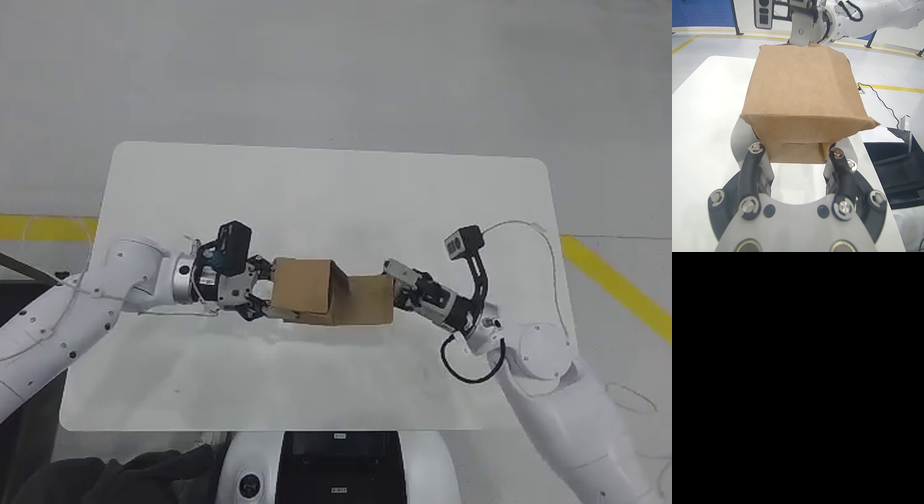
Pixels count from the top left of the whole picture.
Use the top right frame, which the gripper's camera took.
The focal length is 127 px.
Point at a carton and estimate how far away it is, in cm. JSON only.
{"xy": [803, 91], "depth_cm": 7.7}
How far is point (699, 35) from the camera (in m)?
2.464
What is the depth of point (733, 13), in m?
2.313
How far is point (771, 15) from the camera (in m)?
0.238
